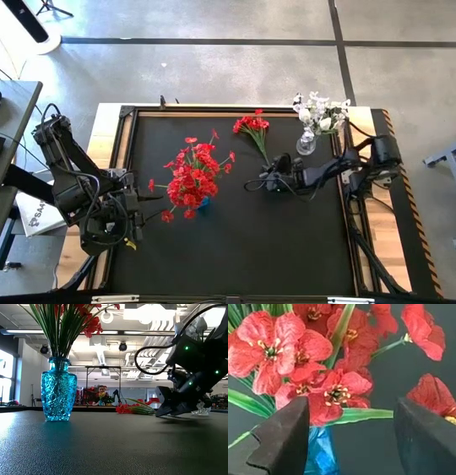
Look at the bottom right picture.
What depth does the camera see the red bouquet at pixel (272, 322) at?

11.6 cm.

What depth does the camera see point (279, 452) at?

6.5 cm.

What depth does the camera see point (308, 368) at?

12.1 cm.

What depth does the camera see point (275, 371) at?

11.5 cm.

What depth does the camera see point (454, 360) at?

49.9 cm.

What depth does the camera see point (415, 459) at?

8.8 cm.

